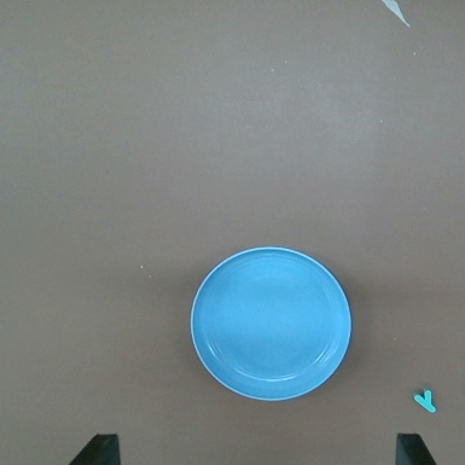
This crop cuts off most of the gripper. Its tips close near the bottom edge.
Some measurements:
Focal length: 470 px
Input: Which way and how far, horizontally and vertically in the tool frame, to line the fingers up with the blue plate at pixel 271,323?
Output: 1.3 centimetres to the left; 4.7 centimetres down
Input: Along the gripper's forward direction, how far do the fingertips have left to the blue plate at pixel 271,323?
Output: 43.2 centimetres
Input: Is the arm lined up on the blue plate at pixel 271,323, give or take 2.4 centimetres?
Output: no
